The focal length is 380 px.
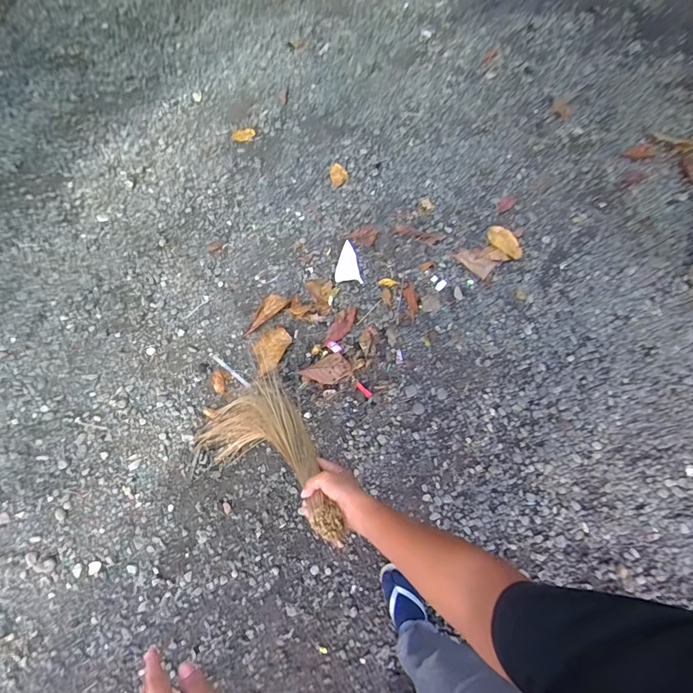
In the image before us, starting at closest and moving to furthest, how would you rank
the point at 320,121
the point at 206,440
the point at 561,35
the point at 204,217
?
1. the point at 206,440
2. the point at 204,217
3. the point at 320,121
4. the point at 561,35

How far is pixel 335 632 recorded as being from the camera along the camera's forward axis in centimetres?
103.6

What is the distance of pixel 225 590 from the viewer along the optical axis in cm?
106.3

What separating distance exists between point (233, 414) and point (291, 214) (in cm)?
84.8

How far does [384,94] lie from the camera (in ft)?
6.221

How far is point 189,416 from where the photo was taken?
1.243 metres

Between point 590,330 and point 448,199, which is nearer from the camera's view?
point 590,330

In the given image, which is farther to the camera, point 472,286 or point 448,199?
point 448,199

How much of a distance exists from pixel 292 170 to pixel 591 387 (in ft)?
4.826

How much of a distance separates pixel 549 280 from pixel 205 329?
1345mm

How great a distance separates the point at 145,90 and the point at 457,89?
5.073 ft

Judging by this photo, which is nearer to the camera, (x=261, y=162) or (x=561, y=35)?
(x=261, y=162)

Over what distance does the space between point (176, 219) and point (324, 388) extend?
93.9cm

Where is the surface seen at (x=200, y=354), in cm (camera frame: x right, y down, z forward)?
(-50.8, 2.8, 132.4)

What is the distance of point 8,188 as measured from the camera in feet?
5.248

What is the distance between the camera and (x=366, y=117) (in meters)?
1.813

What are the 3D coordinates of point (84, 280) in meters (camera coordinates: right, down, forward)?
(-0.989, -0.248, 1.437)

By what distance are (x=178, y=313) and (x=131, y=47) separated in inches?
64.57

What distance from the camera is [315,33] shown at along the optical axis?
204.5 centimetres

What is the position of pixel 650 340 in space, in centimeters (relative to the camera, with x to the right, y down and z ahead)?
(115.5, -2.3, 144.5)

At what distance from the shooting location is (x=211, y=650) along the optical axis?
1009mm

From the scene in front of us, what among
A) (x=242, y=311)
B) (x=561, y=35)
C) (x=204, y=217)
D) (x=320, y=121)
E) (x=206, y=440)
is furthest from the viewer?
(x=561, y=35)

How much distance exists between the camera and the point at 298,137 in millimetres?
1755
